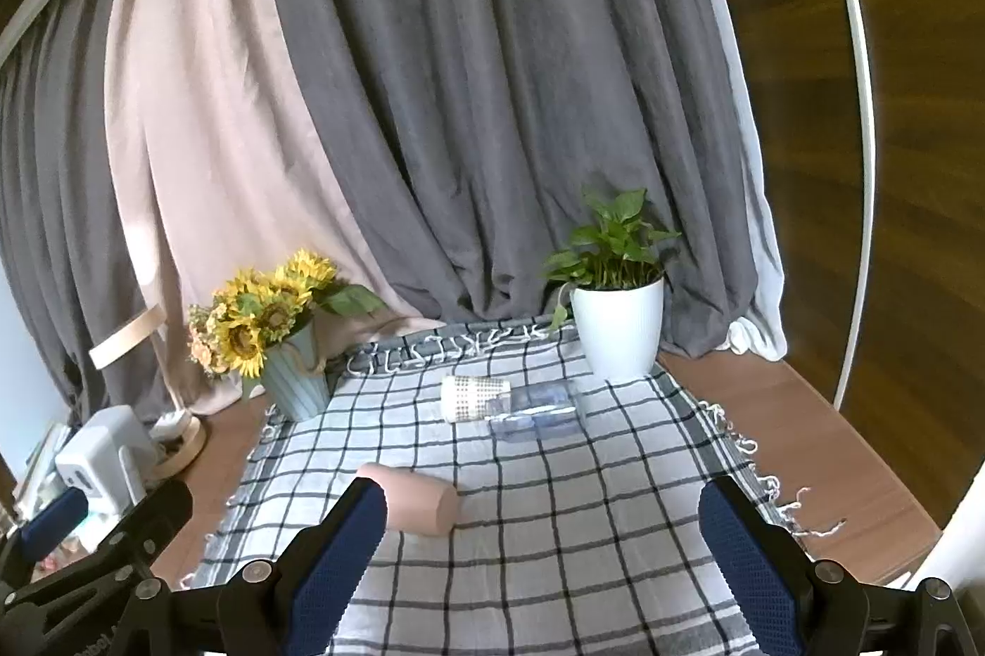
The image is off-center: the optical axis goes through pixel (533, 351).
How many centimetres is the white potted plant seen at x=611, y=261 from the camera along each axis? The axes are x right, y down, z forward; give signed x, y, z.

(9.9, -14.1, 59.0)

